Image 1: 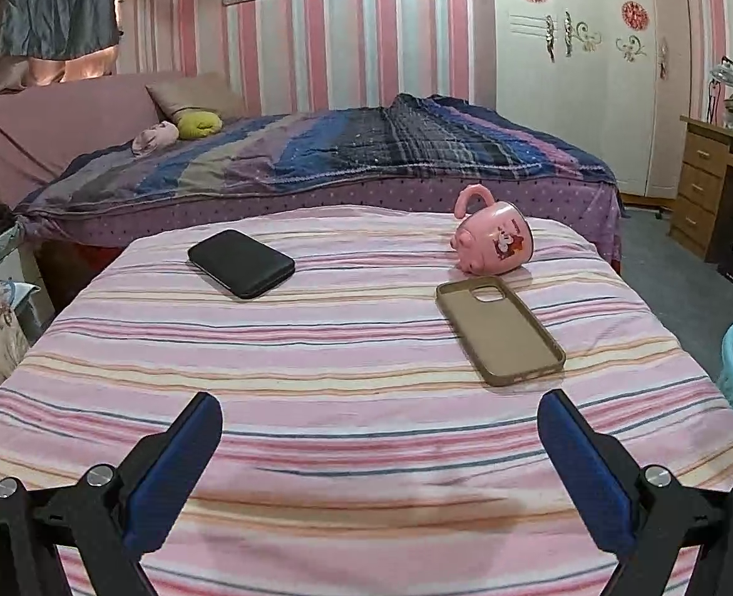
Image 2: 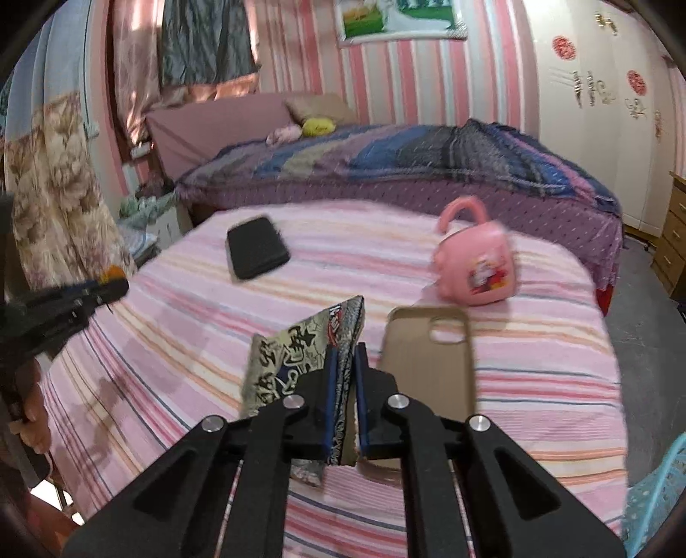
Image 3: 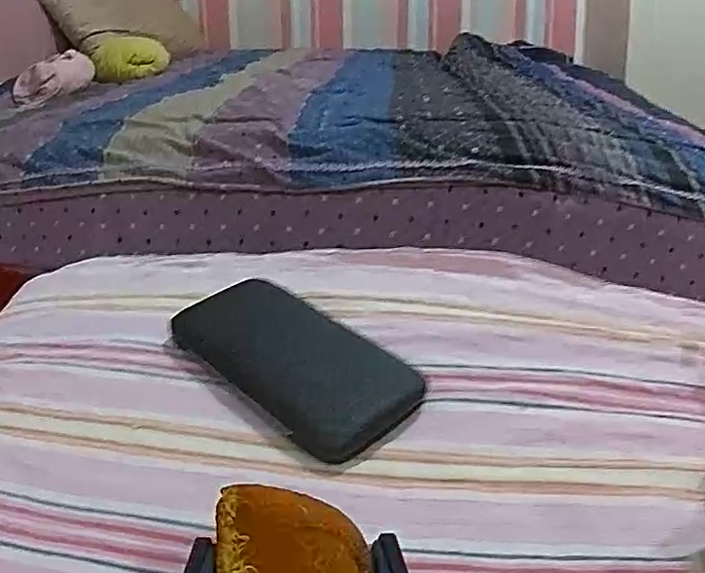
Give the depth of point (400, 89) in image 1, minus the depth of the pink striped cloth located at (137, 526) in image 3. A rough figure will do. 233 cm
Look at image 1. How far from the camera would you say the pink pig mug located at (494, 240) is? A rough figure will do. 39 cm
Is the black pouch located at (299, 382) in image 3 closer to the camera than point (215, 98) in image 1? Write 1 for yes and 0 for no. 1
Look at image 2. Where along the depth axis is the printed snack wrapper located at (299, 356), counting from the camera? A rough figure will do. 14 cm
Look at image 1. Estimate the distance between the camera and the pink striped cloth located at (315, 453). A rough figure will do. 24 cm
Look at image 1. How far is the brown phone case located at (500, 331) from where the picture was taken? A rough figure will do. 34 cm
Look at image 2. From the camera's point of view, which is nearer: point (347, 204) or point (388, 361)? point (388, 361)
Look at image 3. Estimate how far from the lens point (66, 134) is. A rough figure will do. 102 cm
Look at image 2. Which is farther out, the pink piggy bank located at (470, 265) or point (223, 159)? point (223, 159)
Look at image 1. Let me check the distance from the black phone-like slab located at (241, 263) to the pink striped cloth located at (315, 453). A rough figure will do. 28 cm
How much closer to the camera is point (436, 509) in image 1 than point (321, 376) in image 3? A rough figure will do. 13 cm
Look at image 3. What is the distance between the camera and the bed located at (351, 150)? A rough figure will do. 89 cm
